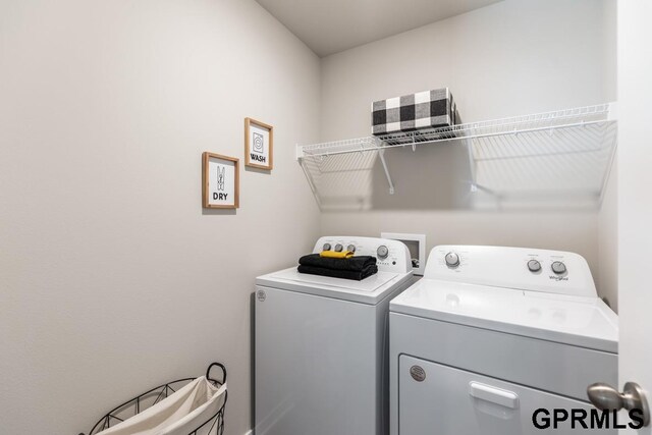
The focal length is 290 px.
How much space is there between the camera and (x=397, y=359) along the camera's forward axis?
113cm

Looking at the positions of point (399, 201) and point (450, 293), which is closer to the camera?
point (450, 293)

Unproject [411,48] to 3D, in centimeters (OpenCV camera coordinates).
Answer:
(55, -109, 186)

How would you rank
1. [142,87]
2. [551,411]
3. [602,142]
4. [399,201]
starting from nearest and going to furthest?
[551,411]
[142,87]
[602,142]
[399,201]

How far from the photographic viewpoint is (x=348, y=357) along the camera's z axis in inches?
48.1

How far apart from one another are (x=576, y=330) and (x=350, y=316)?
0.75 meters

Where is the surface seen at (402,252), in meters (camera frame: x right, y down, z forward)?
(0.44, 0.20, 1.65)

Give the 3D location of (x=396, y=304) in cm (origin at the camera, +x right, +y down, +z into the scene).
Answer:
(28, 34, 114)

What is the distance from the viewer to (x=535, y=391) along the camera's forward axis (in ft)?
2.95

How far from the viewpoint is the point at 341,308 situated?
1242mm

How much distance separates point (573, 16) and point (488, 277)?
4.46 feet

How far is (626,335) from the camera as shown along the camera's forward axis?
1.86ft

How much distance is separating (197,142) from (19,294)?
792 millimetres

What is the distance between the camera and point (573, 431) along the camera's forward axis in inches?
33.7

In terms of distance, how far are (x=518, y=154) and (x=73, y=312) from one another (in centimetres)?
205

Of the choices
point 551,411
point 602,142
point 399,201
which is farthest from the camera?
point 399,201

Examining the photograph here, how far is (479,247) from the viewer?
1.48m

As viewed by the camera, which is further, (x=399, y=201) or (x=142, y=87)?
(x=399, y=201)

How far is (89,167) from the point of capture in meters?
0.96

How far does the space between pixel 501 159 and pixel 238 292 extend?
1.60m

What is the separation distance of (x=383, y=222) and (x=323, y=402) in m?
1.12

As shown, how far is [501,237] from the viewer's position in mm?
1586

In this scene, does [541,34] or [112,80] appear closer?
[112,80]
